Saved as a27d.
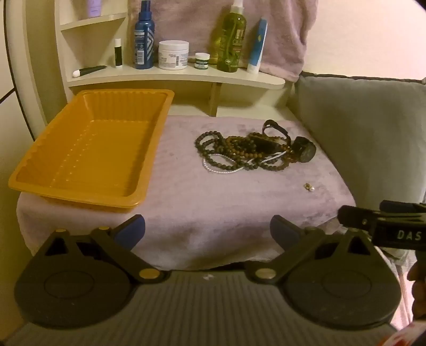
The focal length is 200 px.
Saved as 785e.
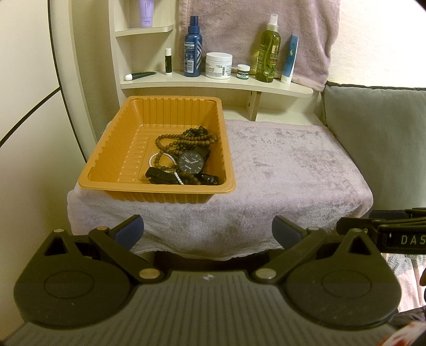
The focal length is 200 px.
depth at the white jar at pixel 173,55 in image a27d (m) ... 0.34
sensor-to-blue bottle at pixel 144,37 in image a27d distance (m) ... 0.31
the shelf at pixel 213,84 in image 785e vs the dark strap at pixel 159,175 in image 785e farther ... shelf
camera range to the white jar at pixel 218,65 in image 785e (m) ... 0.41
